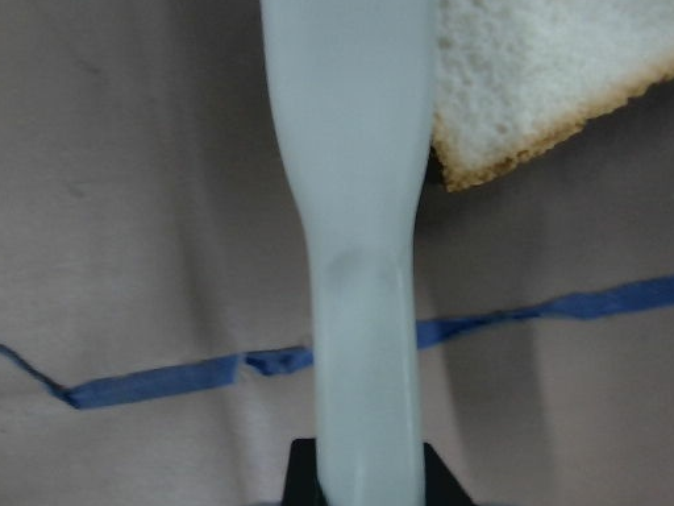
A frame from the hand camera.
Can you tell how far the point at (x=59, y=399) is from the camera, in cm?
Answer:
It's roughly 21.3 cm from the lens.
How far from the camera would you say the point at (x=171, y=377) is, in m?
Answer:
Roughly 0.208 m.
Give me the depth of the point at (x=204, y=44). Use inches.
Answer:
7.5 in from the camera.
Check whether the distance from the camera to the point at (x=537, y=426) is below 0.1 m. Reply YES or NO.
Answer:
NO.
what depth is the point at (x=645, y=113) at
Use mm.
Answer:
I'd say 183 mm.
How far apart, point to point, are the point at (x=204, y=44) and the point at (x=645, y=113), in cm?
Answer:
~13.5 cm
